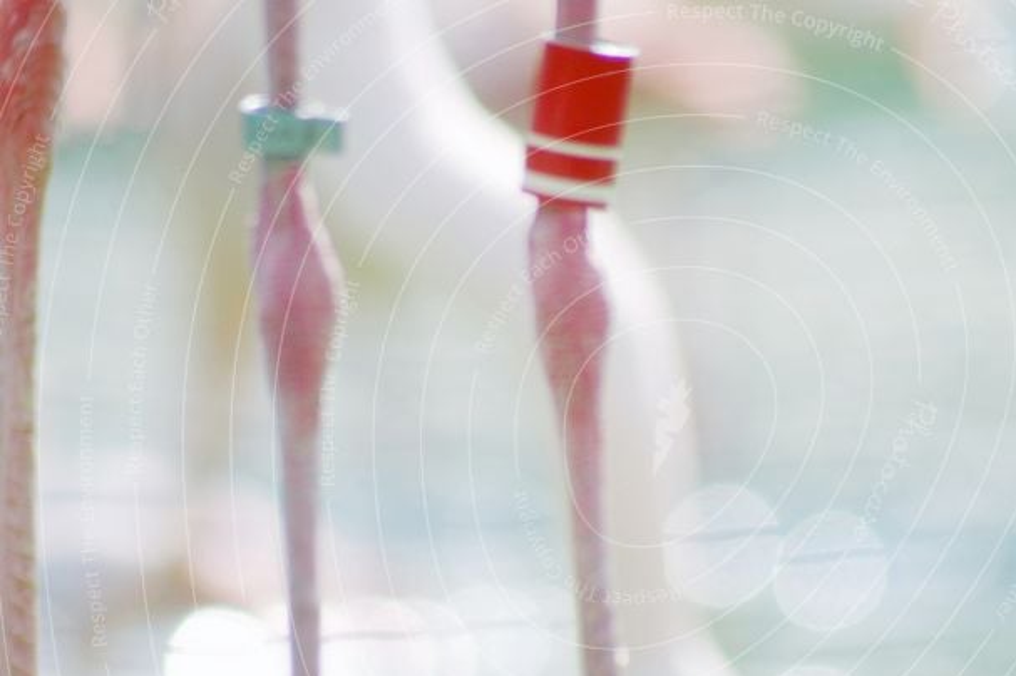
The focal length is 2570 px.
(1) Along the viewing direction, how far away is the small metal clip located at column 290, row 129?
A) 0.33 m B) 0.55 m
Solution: B) 0.55 m
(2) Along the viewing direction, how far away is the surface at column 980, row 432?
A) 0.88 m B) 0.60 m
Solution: B) 0.60 m
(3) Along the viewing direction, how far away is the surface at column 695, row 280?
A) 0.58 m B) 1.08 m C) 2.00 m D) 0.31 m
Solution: A) 0.58 m
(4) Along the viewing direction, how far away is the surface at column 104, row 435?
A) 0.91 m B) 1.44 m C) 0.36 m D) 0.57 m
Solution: D) 0.57 m
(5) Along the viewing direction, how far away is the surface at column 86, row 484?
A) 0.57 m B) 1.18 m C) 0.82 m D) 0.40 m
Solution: A) 0.57 m
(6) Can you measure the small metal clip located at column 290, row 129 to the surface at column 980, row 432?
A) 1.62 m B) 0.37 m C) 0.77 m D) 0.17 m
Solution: D) 0.17 m
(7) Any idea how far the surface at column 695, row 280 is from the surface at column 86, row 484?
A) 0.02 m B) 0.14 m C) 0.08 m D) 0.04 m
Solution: B) 0.14 m
